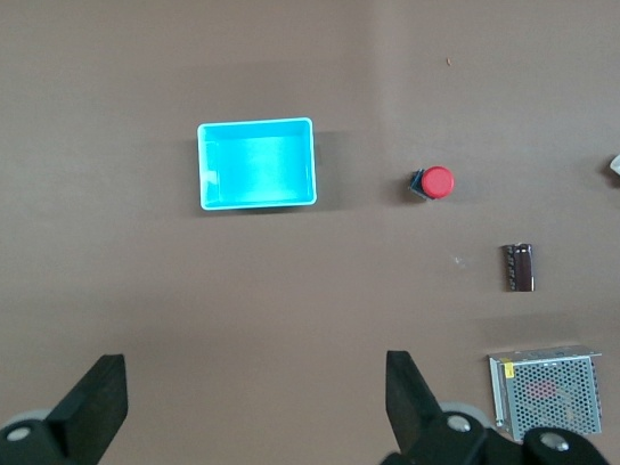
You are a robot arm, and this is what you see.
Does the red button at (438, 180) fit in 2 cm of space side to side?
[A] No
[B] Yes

A

